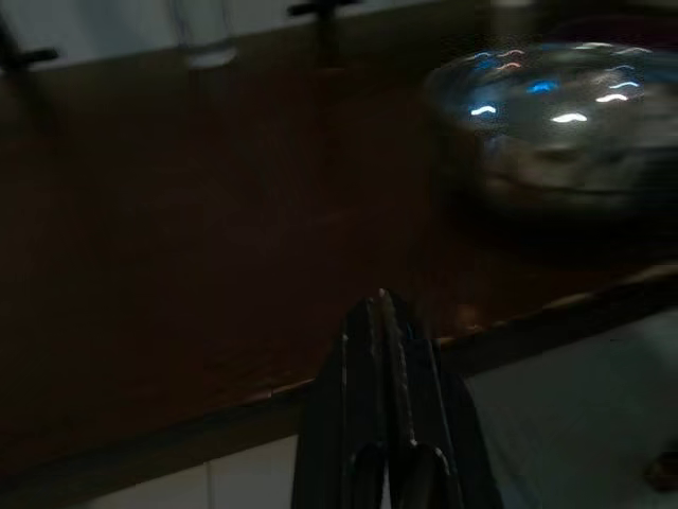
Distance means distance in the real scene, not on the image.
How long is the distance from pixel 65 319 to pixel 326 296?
0.131 meters

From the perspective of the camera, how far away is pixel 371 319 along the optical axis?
0.093 meters

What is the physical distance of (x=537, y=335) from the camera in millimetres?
187

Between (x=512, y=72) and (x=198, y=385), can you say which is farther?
(x=512, y=72)

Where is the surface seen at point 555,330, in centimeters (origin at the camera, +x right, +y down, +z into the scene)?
(9.3, 3.3, 18.9)

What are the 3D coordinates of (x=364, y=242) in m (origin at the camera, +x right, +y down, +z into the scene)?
(0.012, -0.006, 0.230)

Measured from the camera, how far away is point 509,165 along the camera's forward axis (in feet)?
0.687

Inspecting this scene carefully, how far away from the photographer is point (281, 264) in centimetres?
22.7

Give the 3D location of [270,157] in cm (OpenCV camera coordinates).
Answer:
(-5.5, -7.4, 33.3)

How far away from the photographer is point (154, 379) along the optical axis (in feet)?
0.583

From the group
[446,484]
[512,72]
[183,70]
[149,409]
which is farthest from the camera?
[183,70]

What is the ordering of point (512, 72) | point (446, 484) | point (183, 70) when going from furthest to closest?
point (183, 70) > point (512, 72) > point (446, 484)

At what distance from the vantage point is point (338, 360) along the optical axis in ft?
0.274

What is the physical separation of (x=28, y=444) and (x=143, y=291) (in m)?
0.082

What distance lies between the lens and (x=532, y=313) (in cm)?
18.1

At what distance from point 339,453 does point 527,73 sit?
0.262 metres

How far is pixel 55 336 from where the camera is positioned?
0.672 ft

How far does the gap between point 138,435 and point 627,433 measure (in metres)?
0.978

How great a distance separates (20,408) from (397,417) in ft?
0.578

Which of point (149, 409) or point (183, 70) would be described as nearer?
point (149, 409)

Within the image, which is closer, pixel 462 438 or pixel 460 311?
pixel 462 438

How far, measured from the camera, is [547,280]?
0.633ft

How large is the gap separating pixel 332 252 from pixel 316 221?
0.033 m
